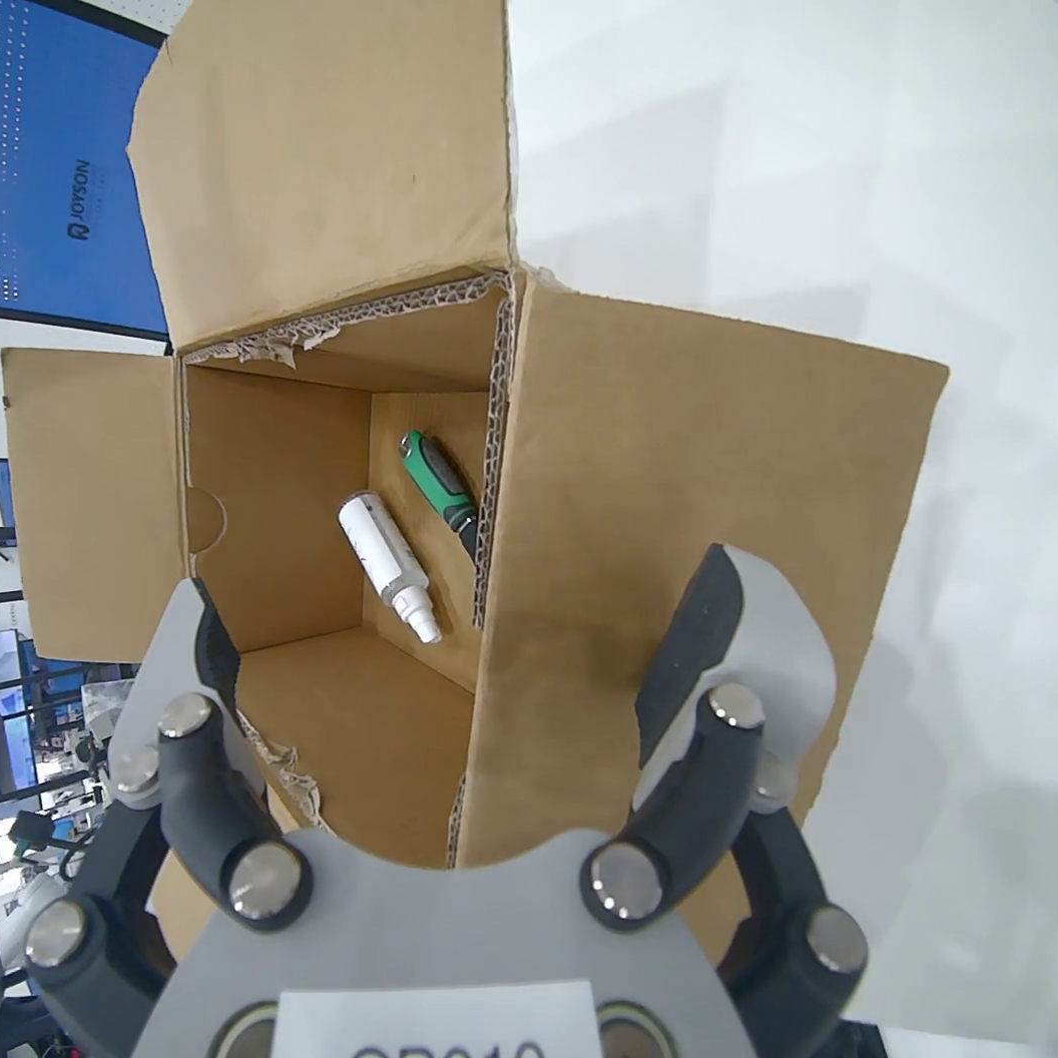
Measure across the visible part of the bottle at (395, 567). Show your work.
Real size ~ 3.5 cm
Endpoints: (371, 582), (414, 557)
Apparent size = sqrt((414 - 371)**2 + (582 - 557)**2) = 50 px
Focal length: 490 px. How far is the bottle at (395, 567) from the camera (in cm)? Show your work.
Distance from the camera = focal length * real size / apparent size = 490 * 3.5 / 50 = 34.3 cm
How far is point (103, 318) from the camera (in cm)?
250.4
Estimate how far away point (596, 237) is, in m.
0.260
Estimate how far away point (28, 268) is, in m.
2.122
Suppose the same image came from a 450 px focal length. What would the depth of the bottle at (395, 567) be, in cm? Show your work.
Distance from the camera = focal length * real size / apparent size = 450 * 3.5 / 50 = 31.5 cm
